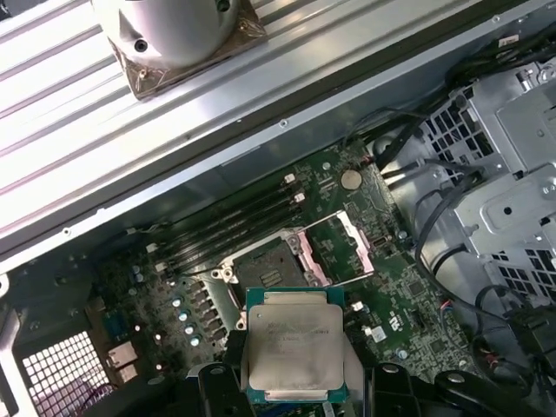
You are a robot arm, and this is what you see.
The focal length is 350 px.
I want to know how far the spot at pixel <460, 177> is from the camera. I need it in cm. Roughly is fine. The camera is 33cm from the spot at pixel <460, 177>.
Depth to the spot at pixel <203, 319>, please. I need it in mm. Roughly 335mm.
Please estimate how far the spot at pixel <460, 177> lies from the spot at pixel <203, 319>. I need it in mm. Close to 282mm.
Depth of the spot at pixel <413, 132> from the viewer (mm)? The camera is 357mm from the spot at pixel <413, 132>.
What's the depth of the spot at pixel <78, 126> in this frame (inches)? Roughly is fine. Estimated at 15in.
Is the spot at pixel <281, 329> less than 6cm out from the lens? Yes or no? no
